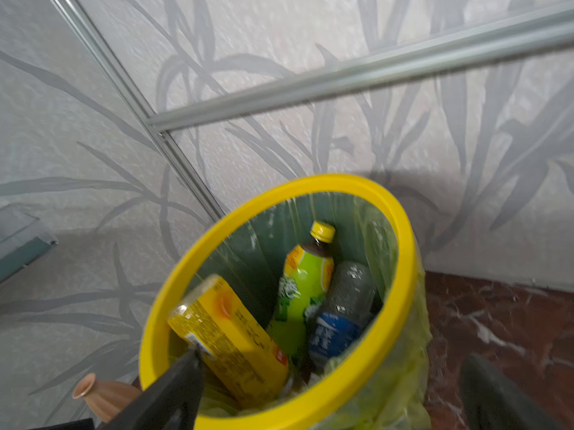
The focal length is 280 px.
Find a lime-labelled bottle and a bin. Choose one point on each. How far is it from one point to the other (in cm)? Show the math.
Lime-labelled bottle: pixel (303, 285), depth ≈ 34.8 cm
Bin: pixel (292, 422), depth ≈ 16.3 cm
Gap across the image ≈ 3.0 cm
Depth gap = 34.8 - 16.3 = 18.5 cm
Straight-line distance = √(gap across the image² + depth gap²) = √(3.0² + 18.5²) = 18.7 cm
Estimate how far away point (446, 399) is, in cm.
39.5
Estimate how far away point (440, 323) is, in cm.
47.4
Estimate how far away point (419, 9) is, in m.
0.32
